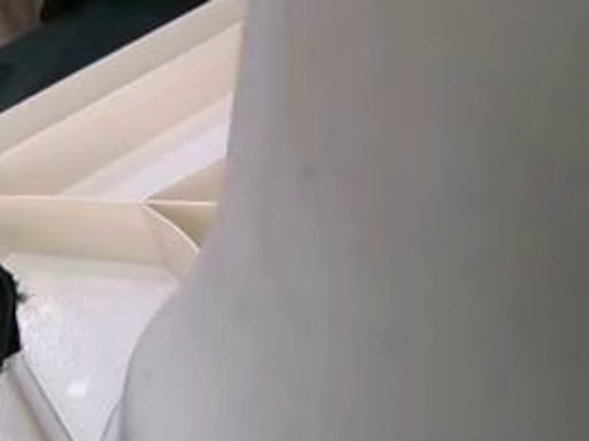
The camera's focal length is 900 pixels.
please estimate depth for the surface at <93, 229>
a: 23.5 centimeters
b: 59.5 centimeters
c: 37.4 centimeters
c
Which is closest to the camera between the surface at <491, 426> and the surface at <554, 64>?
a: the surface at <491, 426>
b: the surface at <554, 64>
a
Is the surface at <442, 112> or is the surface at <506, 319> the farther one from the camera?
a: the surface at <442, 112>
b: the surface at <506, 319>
a
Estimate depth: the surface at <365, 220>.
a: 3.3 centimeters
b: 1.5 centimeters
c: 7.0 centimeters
c
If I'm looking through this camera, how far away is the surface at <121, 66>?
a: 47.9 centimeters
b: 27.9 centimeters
a
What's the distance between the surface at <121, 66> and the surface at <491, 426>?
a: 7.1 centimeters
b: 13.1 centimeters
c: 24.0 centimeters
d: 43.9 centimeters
d
